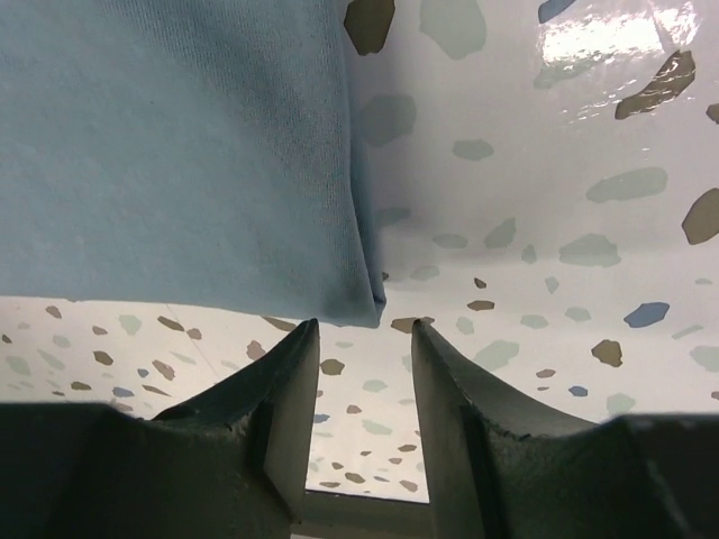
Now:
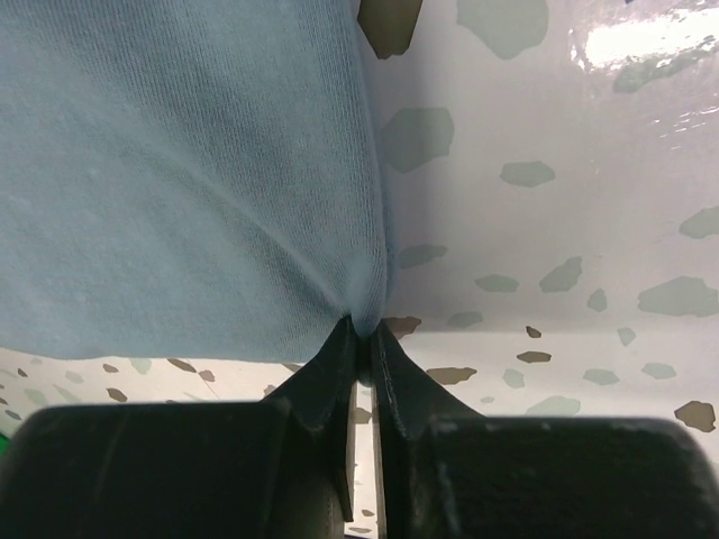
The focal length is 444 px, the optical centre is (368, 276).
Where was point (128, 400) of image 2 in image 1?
[114, 362]
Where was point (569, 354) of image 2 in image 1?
[508, 301]
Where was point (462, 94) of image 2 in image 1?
[423, 86]
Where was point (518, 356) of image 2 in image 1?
[468, 305]
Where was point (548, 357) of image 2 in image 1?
[492, 305]
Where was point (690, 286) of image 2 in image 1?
[596, 242]
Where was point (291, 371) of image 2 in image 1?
[271, 327]
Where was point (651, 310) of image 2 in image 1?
[569, 262]
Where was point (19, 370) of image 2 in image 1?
[3, 336]
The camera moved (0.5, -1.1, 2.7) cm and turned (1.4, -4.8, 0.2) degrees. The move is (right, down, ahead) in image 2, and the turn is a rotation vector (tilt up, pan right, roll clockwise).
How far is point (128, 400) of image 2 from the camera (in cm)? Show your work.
Match in image 1: (114, 362)
Lens distortion: small
Without the rotation = (114, 362) rotated by (-1.4, 4.8, -0.2) degrees = (160, 370)
Disparity in x = 160 - 128 = 32 px
Pixels from centre = 160 - 368 = -208 px
Depth = (focal length * move right - pixels from centre * move ahead) / disparity = (444 * 0.5 - (-208) * 2.7) / 32 = (222 - (-561.6)) / 32 = 783.6 / 32 = 24.5 cm
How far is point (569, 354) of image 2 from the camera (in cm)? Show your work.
Match in image 1: (508, 301)
Lens distortion: small
Without the rotation = (508, 301) rotated by (-1.4, 4.8, -0.2) degrees = (550, 312)
Disparity in y = 312 - 354 = -42 px
Pixels from centre = 312 - 276 = 36 px
Depth = (focal length * move down - pixels from centre * move ahead) / disparity = (444 * (-1.1) - 36 * 2.7) / (-42) = (-488.4 - 97.2) / (-42) = -585.6 / (-42) = 13.9 cm
